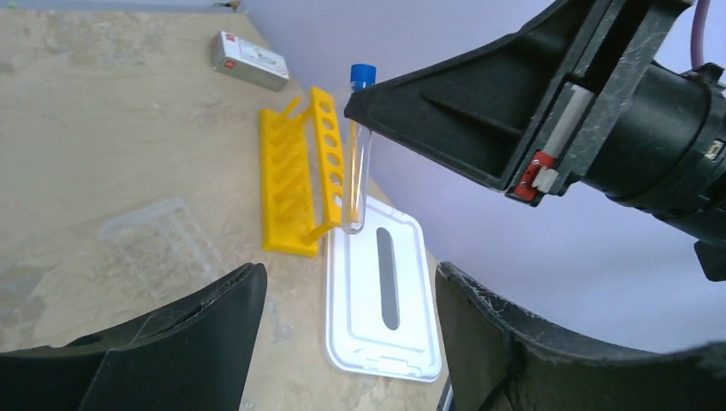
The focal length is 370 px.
Does a 10 cm opening suffice to grasp the small grey box at pixel (243, 60) across its width?

Yes

Which would the camera see as farther away: the yellow holed rack at pixel (291, 231) or the blue cap at pixel (361, 70)?

The yellow holed rack

